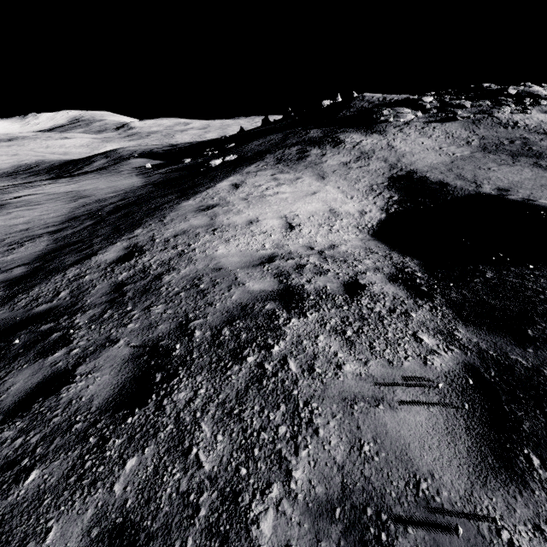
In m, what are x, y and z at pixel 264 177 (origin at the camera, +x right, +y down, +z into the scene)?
(-0.40, -4.31, 12.27)

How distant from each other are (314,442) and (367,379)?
80cm

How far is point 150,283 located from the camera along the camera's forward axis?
193 inches

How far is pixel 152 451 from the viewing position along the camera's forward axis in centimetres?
209

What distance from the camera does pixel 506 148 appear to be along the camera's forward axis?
574 inches

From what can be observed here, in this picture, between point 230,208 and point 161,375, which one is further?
point 230,208

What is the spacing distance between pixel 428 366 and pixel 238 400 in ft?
6.15

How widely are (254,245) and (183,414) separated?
4.53 metres

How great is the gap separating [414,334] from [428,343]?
18 cm

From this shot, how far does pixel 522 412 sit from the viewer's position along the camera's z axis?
2.21 meters

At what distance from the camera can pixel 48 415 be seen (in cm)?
251

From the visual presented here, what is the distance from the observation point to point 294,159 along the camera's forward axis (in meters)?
15.2

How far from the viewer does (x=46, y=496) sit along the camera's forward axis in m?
1.89

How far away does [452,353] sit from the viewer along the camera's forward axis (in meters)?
2.91

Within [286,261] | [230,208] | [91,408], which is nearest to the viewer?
[91,408]

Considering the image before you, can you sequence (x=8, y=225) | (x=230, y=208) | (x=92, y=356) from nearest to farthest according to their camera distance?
(x=92, y=356)
(x=230, y=208)
(x=8, y=225)

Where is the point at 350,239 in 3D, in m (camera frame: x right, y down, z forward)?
(2.12, -0.93, 7.51)

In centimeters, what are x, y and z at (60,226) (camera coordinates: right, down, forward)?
(-763, -170, 978)

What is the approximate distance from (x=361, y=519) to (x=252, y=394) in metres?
1.17

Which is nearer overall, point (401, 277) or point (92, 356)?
point (92, 356)

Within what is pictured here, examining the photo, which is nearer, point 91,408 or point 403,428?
point 403,428

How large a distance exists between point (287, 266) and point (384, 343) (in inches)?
103

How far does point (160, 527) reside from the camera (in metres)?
1.65
